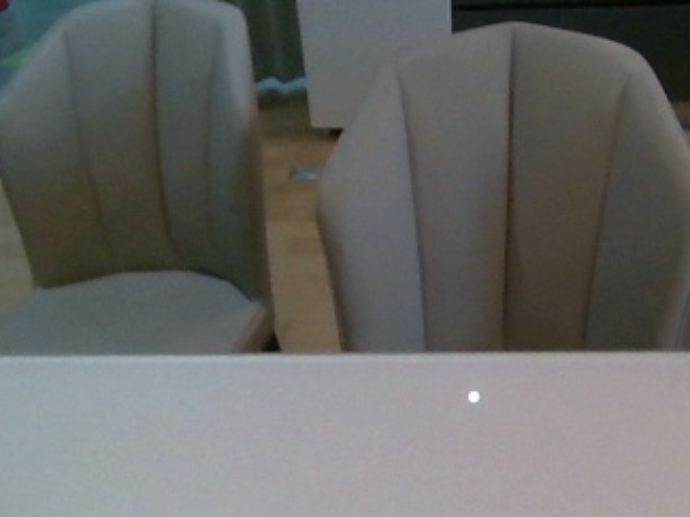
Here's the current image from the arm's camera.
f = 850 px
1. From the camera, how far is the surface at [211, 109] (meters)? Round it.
1.33 meters
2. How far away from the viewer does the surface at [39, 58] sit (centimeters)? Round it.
142 centimeters
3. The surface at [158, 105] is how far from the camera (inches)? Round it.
55 inches
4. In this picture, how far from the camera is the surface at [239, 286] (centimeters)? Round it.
146 centimeters
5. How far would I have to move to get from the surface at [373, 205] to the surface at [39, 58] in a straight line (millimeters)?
670 millimeters
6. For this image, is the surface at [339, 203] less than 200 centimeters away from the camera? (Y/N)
Y
